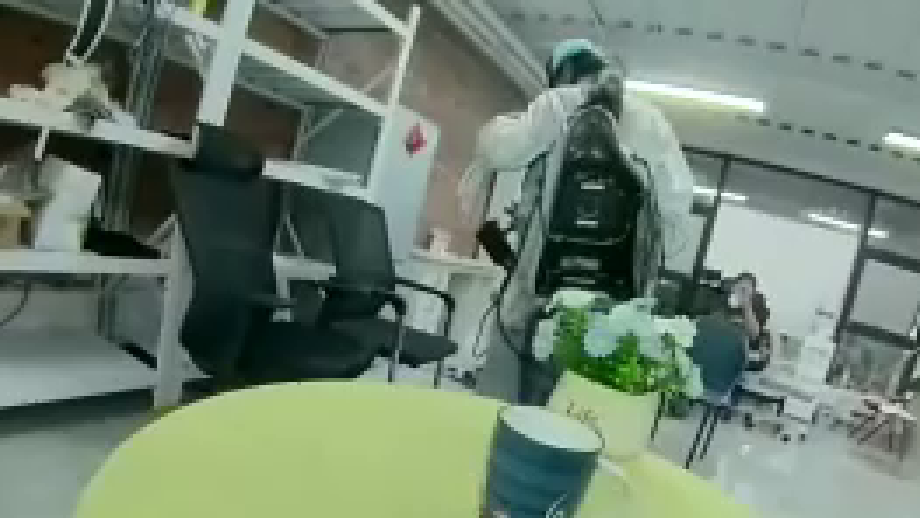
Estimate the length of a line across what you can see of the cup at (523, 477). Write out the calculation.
Real size ≈ 7.2 cm
Edge pixels: (486, 462), (580, 500)
Size in pixels = √((580 − 486)² + (500 − 462)²) = 101 px
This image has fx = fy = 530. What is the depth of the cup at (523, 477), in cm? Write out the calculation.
Depth = focal length × real size ÷ size in pixels = 530 × 7.2 ÷ 101 = 37.8 cm
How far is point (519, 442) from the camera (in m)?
0.35
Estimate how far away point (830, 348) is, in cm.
479.3
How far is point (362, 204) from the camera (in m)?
2.60
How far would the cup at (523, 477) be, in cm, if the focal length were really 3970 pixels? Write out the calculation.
Depth = focal length × real size ÷ size in pixels = 3970 × 7.2 ÷ 101 = 283.0 cm
